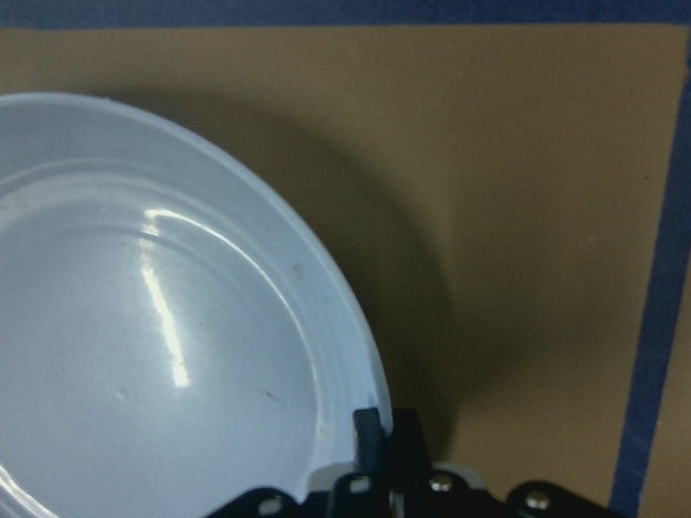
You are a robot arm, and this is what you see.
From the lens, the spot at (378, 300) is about 16.5 cm away.
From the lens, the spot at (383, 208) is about 15.7 cm away.
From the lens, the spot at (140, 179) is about 17.1 cm away.
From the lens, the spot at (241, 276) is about 18.2 cm away.
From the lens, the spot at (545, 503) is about 10.3 cm away.
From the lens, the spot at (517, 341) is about 16.2 cm away.
